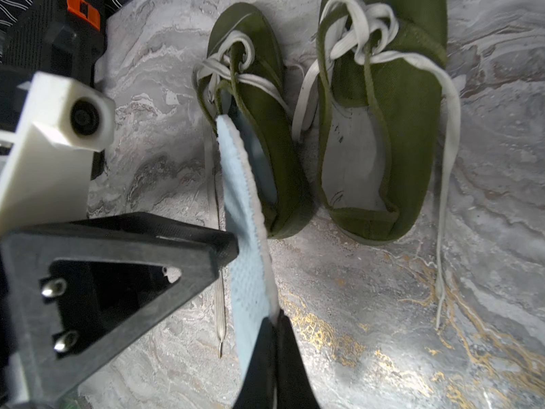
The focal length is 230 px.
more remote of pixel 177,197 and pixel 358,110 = pixel 177,197
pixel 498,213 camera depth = 0.172 meters
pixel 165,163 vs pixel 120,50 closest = pixel 165,163
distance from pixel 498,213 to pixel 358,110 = 0.140 meters
